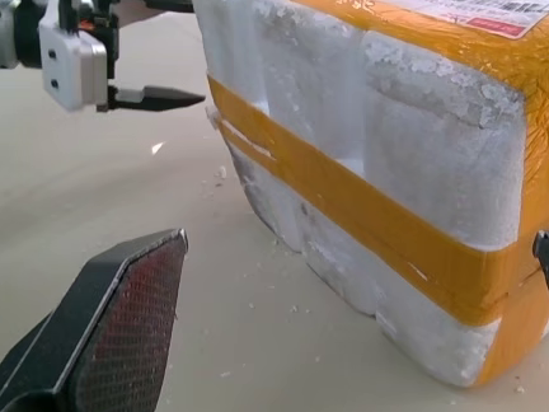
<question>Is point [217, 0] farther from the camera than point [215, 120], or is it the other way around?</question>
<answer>point [215, 120]</answer>
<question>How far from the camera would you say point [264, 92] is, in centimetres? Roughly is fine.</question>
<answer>27</answer>
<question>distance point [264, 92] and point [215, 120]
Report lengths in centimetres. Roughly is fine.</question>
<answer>10</answer>
